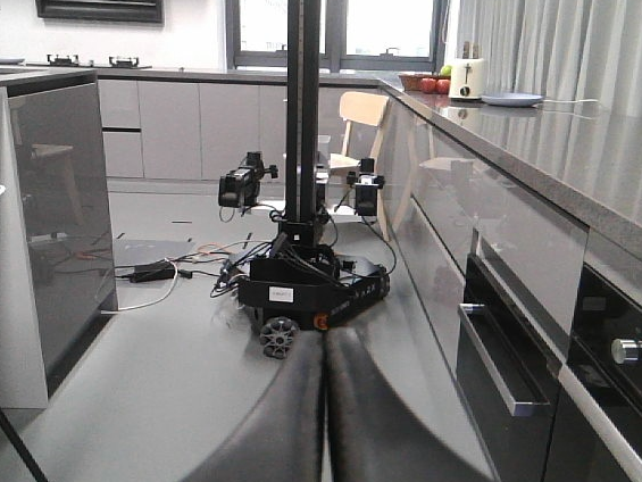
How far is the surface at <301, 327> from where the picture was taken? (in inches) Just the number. 80.3
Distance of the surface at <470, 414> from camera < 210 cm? Yes
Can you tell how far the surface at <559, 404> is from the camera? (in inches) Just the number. 37.5
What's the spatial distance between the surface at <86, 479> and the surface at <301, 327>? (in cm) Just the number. 85.1
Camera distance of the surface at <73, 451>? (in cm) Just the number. 150.2
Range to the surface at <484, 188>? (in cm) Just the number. 133.6
